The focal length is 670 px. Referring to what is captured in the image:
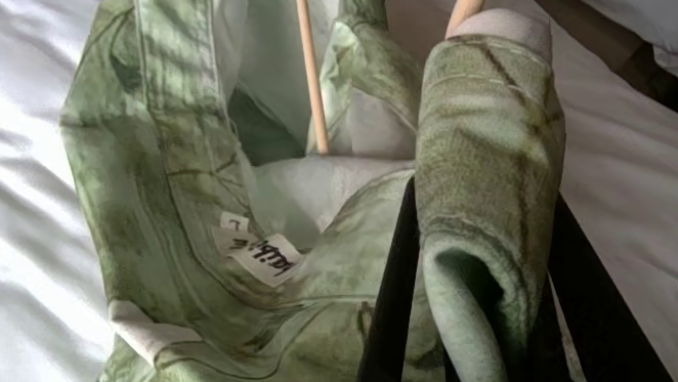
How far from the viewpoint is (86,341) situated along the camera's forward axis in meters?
0.39

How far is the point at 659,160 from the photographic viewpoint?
0.54 meters

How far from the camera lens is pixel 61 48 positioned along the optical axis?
0.48m

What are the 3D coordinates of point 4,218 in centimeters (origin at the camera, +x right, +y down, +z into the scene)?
(-20.1, 1.7, 43.1)

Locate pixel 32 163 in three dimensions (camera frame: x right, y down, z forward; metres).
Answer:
(-0.194, -0.017, 0.452)

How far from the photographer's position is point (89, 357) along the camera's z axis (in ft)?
1.28

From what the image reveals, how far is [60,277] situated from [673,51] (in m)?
1.03

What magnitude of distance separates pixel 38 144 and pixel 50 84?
0.144ft

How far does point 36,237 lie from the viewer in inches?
16.86

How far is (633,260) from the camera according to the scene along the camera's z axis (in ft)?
1.60

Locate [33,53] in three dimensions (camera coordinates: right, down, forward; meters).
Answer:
(-0.202, -0.092, 0.474)

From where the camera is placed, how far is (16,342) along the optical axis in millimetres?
390

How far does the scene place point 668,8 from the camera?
101.4 cm

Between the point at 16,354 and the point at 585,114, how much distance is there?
17.82 inches

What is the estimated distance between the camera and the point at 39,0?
0.49 meters
